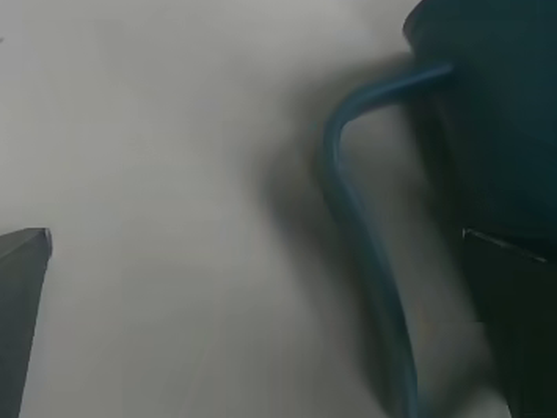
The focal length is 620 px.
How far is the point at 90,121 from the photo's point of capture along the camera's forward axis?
4.29 inches

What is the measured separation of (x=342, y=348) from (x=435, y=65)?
5.2cm

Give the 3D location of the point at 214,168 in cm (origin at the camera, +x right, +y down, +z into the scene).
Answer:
(-1.2, -0.7, 11.2)

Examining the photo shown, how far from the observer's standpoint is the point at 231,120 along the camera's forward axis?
11.6 centimetres

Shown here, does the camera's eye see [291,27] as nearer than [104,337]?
No

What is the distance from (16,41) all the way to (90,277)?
0.149 feet

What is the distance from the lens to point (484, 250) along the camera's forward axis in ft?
0.315

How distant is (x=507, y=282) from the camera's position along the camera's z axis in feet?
0.294

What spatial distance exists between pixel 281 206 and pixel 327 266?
0.54 inches

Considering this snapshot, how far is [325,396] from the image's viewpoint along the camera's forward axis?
108 mm

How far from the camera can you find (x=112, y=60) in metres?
0.111

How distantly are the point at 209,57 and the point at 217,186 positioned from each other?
0.026 metres

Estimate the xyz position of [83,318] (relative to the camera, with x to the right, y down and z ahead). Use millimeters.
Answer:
(-31, 18, 98)

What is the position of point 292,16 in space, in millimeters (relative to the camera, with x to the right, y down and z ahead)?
(3, -40, 127)

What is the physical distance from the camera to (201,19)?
12.0 cm

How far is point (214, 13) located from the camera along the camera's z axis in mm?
121

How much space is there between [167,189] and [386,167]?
1.79 inches

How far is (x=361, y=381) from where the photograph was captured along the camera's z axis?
11.1cm

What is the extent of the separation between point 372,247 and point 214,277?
0.092 ft

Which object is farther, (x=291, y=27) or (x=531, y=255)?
(x=291, y=27)
